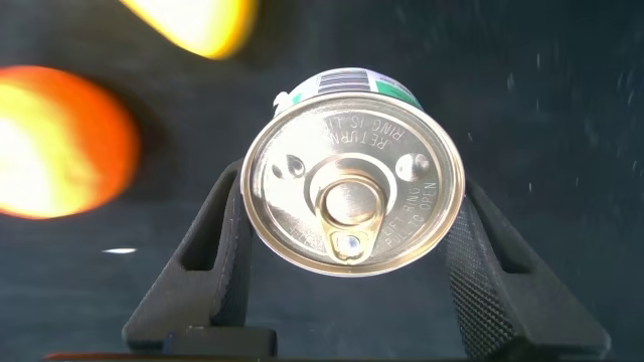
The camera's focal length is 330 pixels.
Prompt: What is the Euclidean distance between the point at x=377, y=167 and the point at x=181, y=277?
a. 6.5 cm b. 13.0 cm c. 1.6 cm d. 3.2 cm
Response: a. 6.5 cm

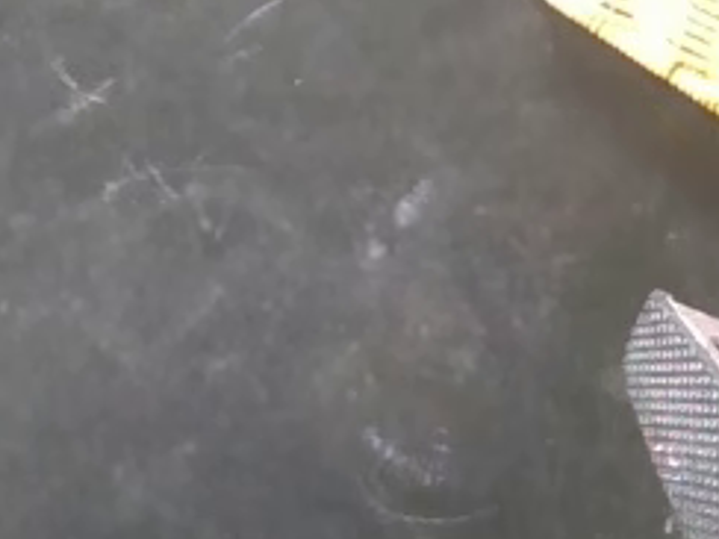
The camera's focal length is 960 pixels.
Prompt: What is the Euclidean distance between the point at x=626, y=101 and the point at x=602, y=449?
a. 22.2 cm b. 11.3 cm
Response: b. 11.3 cm

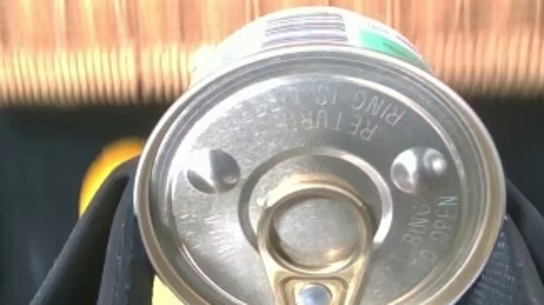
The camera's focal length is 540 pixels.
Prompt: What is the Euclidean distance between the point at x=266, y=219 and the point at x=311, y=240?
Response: 1.0 cm.

